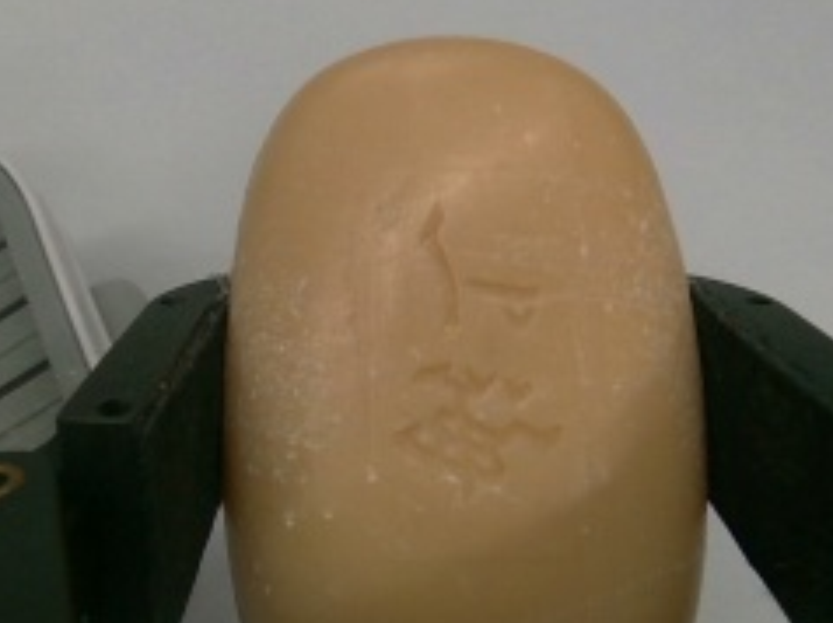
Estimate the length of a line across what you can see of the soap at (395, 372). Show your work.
Physical size ≈ 5.1 cm
Opposite edges: (229, 372), (698, 372)
Size in the image = 698 − 229 = 469 px
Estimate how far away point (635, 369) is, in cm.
7.6
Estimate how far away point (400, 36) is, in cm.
25.2
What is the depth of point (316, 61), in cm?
24.6
